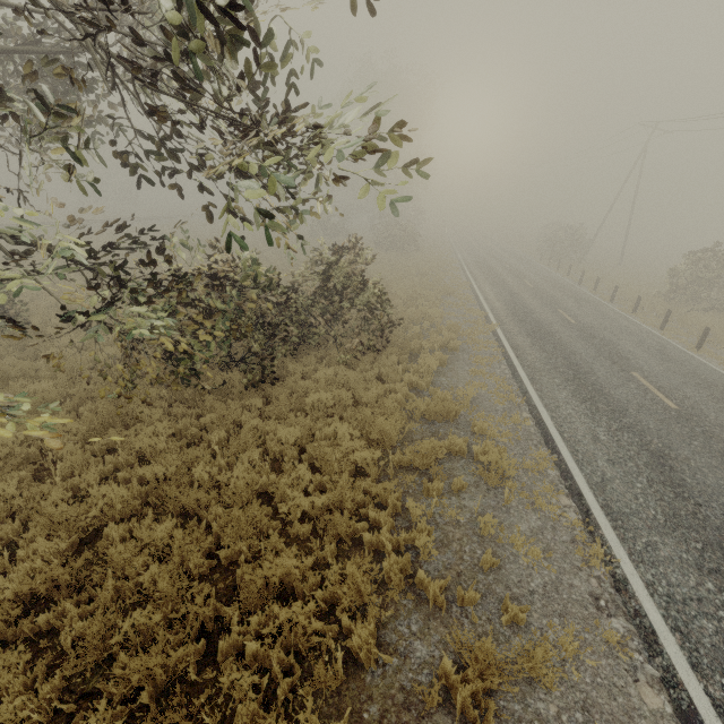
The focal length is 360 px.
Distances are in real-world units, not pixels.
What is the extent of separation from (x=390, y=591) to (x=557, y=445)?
5244 mm

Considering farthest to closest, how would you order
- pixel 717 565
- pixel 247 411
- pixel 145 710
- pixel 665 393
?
pixel 665 393, pixel 247 411, pixel 717 565, pixel 145 710

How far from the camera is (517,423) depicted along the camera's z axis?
8.95m

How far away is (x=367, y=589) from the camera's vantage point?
5094 mm

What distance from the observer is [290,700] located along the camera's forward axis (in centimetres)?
400

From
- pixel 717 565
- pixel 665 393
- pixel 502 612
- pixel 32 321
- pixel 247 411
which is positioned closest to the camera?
pixel 502 612

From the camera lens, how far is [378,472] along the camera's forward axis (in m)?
7.30

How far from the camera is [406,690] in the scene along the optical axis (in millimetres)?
4016

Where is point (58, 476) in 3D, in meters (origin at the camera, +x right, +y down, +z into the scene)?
(-5.45, 2.06, 6.49)

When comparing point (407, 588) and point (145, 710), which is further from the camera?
point (407, 588)

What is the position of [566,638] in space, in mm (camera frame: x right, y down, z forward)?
(2518, 3411, 4465)

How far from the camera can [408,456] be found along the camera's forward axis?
6.91 m

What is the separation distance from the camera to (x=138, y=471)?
6.23m

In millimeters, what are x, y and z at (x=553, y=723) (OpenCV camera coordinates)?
(2030, 3826, 3832)

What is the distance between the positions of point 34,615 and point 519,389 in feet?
35.8

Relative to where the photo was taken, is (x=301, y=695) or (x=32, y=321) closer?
(x=301, y=695)

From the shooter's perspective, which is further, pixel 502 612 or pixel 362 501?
pixel 362 501

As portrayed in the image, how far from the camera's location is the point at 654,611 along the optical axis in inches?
190
